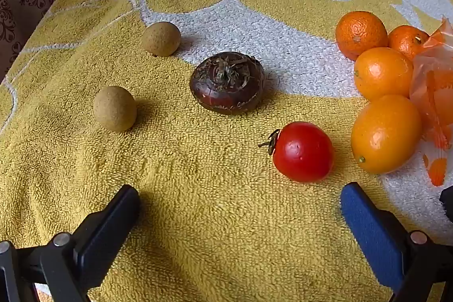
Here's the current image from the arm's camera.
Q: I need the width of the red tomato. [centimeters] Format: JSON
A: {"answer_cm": 2.7}
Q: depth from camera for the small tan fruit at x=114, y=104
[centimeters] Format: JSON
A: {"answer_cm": 12.2}
